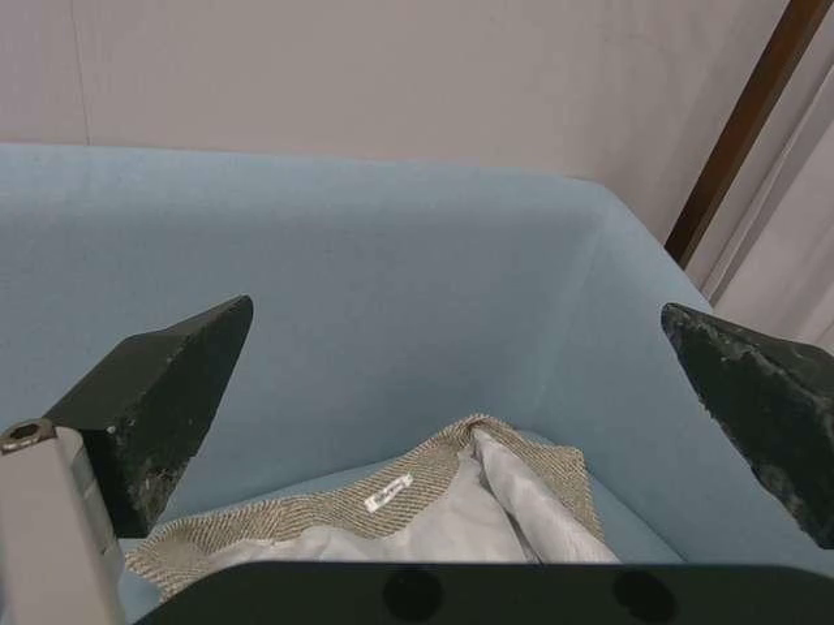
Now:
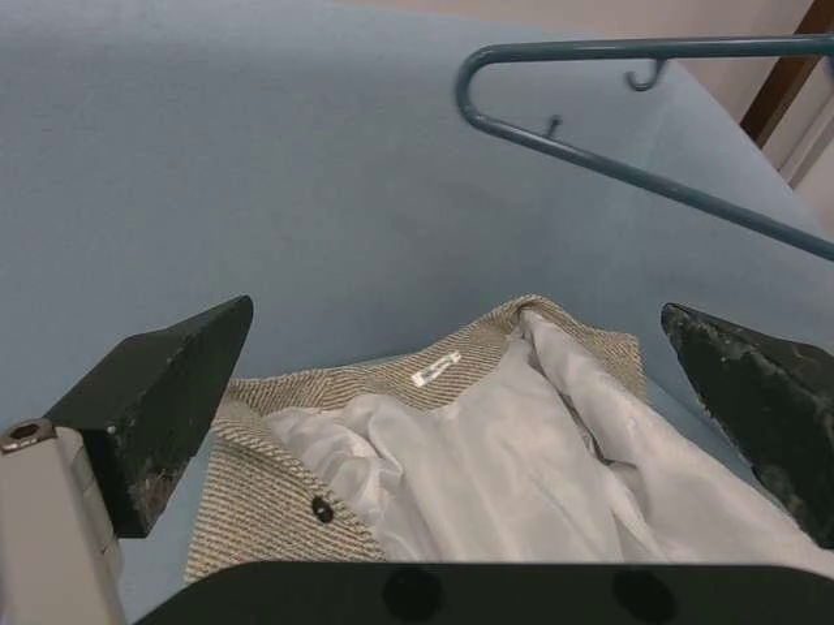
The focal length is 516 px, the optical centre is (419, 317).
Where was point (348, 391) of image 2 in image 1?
[302, 520]
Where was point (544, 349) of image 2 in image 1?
[492, 470]
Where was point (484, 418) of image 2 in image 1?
[434, 545]
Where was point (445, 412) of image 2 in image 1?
[396, 538]
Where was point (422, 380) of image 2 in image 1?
[375, 505]
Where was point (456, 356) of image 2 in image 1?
[408, 478]
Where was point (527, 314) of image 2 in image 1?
[476, 433]
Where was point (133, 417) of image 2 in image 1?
on the gripper
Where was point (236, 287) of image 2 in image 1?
hidden
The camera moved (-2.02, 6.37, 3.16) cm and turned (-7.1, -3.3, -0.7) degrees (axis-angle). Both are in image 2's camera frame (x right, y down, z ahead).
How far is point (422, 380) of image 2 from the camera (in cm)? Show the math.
Same point in image 1: (375, 505)
Lens distortion: small
Without the rotation = (375, 505) rotated by (7.1, 3.3, 0.7) degrees = (404, 435)
Shift in y = 435 − 380 = 55 px
Pixels from centre = 435 − 317 = 118 px
Depth = (focal length × move down − pixels from centre × move ahead) ÷ shift = (516 × 6.37 − 118 × 3.16) ÷ 55 = (3286.92 − 372.88) ÷ 55 = 2914.04 ÷ 55 = 53.0 cm
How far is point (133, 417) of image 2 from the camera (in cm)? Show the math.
Same point in image 1: it moves with the camera, so can't triangulate
Depth by eye ≈ 7.9 cm
